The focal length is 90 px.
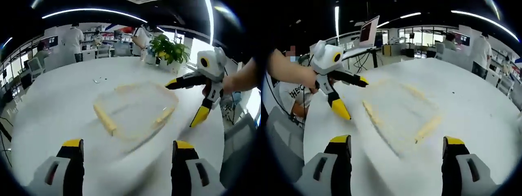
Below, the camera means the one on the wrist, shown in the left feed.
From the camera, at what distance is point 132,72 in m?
0.513

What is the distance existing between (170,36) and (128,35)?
8.968 ft

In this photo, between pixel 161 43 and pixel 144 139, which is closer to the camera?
pixel 144 139

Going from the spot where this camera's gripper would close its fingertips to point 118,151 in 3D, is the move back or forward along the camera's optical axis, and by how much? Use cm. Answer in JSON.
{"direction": "forward", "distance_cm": 2.4}

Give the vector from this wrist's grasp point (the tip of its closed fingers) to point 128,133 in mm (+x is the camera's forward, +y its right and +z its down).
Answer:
(60, 0, 22)

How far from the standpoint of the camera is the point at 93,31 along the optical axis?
3643mm

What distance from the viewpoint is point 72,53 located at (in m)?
1.644

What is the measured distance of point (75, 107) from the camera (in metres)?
0.227

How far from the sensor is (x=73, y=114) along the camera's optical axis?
0.674 feet

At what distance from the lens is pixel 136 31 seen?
1.132 metres

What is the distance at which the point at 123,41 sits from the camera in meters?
4.016

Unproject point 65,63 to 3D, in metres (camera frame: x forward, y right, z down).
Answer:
(1.699, -1.706, -0.997)

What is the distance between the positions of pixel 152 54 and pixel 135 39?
29.27 inches

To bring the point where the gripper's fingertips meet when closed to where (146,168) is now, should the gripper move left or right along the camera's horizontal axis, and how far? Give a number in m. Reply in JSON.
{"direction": "right", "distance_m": 0.034}

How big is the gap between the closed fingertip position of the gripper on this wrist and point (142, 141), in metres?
0.067

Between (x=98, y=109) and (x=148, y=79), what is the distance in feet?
1.250

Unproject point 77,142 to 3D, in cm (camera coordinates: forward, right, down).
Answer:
(8.2, -6.2, 4.9)

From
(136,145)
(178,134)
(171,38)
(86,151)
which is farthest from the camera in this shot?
(171,38)

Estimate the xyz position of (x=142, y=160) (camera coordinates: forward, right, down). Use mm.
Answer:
(135, 26, 113)

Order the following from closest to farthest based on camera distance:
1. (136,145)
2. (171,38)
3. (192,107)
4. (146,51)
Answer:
(136,145), (192,107), (146,51), (171,38)

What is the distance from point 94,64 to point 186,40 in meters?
5.764

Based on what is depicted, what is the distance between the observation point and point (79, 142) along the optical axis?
82 mm

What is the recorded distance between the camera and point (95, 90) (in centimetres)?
31.4

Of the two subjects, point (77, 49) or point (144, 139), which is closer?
point (144, 139)

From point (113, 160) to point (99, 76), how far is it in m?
0.404

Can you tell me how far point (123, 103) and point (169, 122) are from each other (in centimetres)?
14.9

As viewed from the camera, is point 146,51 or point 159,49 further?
point 146,51
